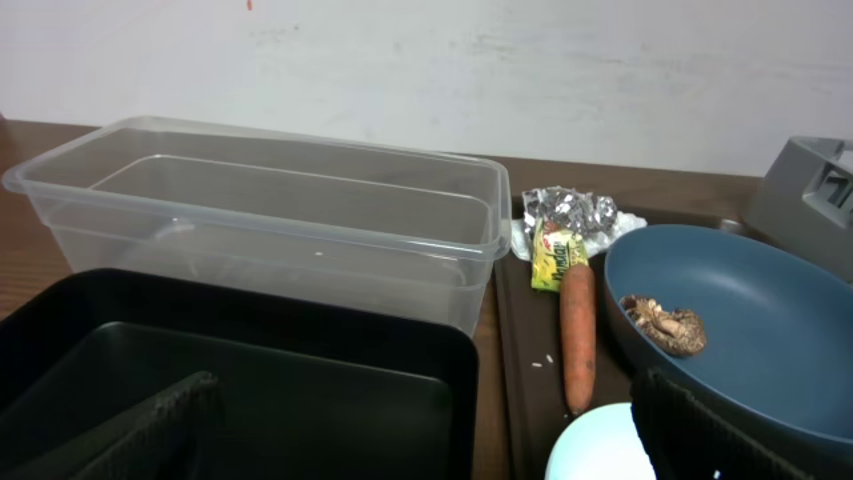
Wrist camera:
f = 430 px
Does the carrot at pixel 575,332 lie closer than 400 mm to the tips of the claw?
=> Yes.
